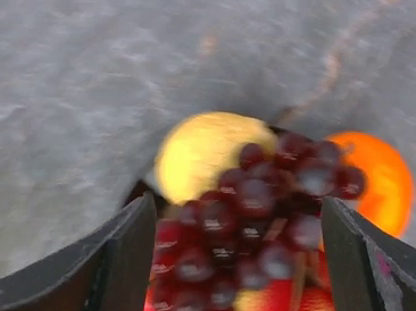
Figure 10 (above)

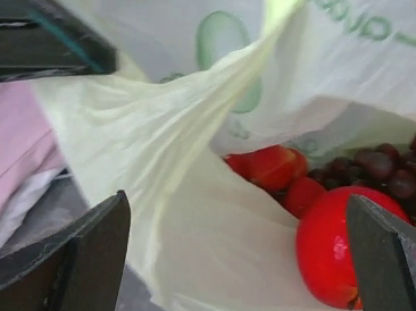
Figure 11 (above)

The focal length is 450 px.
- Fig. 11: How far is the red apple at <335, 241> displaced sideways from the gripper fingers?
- 58 millimetres right
